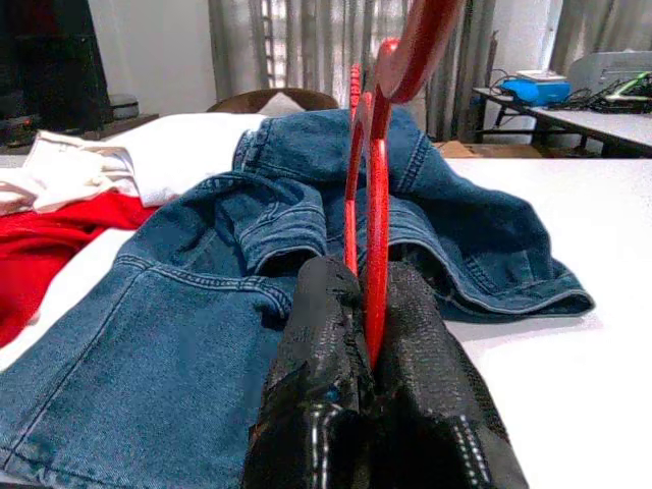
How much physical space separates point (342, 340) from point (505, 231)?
0.974 feet

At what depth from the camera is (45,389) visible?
21.1 centimetres

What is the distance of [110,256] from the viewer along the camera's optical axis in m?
0.316

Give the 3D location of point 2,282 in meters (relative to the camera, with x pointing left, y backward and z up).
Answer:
(0.223, -0.282, -0.028)

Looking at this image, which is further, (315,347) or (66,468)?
(66,468)

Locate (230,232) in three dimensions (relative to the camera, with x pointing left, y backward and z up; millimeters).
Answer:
(71, -309, 7)

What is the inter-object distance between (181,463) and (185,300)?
9.3 centimetres

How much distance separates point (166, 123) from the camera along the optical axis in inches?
16.67

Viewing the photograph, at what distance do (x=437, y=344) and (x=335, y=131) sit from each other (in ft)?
0.859

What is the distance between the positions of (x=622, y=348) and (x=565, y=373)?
0.054m

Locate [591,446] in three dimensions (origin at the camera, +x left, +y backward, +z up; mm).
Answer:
(-135, -208, -104)

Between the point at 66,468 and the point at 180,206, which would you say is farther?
the point at 180,206

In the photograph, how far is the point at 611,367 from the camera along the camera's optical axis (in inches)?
10.23

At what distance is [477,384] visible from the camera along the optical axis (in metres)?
0.060

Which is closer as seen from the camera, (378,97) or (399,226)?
(378,97)

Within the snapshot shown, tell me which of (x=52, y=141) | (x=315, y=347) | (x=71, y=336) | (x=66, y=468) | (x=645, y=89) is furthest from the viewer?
(x=645, y=89)

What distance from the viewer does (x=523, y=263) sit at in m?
0.329

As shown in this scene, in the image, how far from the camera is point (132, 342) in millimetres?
233

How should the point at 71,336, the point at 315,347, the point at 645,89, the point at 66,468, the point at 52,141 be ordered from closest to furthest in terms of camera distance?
the point at 315,347
the point at 66,468
the point at 71,336
the point at 52,141
the point at 645,89

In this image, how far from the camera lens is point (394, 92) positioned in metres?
0.064

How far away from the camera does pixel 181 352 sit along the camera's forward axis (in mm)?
232

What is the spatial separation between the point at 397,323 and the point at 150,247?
275 millimetres

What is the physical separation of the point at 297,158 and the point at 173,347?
15.0 cm
